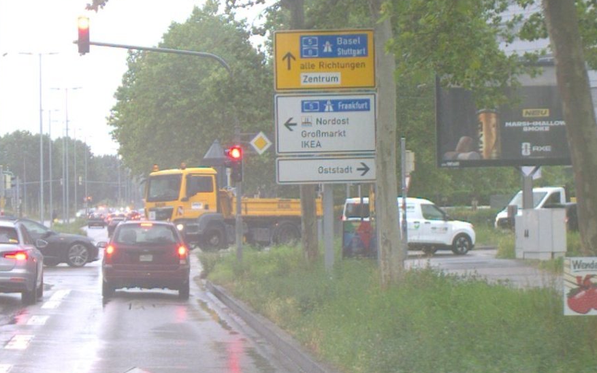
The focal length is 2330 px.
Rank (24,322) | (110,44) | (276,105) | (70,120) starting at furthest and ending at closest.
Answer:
(110,44)
(276,105)
(70,120)
(24,322)

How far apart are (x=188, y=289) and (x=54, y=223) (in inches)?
113

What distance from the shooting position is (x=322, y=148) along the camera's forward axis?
4478 cm

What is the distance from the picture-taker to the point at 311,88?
147ft

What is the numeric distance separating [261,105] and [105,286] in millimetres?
6046

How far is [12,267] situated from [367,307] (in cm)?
1630

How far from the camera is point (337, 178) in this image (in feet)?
147

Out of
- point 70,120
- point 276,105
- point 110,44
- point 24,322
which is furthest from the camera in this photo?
point 110,44

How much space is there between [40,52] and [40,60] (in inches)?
7.2

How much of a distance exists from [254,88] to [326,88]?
4.30m

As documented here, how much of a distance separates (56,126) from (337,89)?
5429mm

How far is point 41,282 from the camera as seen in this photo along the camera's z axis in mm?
39856

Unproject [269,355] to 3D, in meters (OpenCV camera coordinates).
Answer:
(-0.67, 3.95, 54.91)

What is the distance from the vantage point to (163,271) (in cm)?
4393

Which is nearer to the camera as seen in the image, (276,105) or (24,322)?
(24,322)

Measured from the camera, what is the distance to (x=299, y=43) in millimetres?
44814

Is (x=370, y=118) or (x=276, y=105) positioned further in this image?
(x=276, y=105)

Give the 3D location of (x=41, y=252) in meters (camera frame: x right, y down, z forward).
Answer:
(-4.42, 1.12, 39.97)

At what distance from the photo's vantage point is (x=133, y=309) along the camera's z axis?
146 ft

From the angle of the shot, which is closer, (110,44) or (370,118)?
(370,118)

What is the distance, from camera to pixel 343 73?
147 ft

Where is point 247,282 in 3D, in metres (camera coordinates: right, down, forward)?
(-1.04, 1.95, 47.51)

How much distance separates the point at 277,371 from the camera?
146ft
